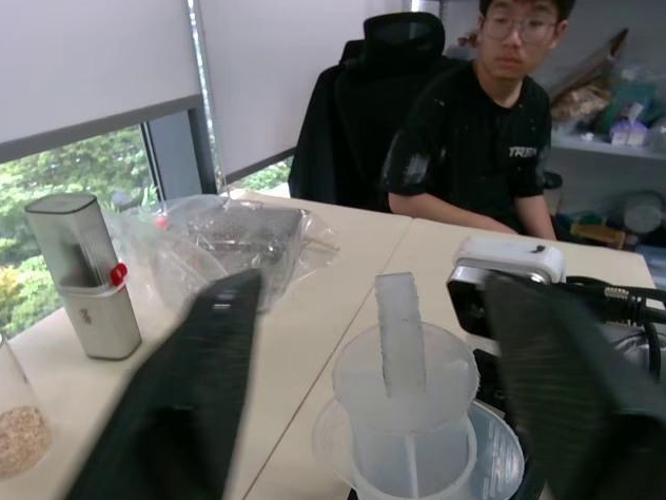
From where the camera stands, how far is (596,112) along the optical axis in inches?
54.44

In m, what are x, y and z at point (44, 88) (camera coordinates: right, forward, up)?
(-0.492, 0.705, 0.277)

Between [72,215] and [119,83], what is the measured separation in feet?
1.800

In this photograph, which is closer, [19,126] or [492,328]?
[492,328]

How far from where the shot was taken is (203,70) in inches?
39.33

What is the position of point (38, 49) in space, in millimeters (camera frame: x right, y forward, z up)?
(-490, 687, 335)

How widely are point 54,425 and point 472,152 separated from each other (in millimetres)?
967

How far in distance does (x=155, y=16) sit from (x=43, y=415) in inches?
31.74

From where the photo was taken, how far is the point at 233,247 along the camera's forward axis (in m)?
0.526

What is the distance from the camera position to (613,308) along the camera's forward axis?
16.9cm

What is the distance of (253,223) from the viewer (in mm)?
566

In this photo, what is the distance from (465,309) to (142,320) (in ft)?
1.462

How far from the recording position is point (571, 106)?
4.585 feet

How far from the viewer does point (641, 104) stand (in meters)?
1.318

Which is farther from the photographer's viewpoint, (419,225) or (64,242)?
(419,225)

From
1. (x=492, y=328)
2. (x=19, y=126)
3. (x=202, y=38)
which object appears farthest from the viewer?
(x=202, y=38)

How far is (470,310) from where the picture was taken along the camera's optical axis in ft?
0.669

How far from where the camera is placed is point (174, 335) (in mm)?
74

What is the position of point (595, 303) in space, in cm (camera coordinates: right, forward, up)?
(10.9, 17.2, -2.2)

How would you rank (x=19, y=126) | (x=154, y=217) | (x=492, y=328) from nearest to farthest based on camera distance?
1. (x=492, y=328)
2. (x=154, y=217)
3. (x=19, y=126)

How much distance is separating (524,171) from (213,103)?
80.9cm

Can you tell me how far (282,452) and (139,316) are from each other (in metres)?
0.282

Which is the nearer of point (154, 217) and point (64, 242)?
point (64, 242)
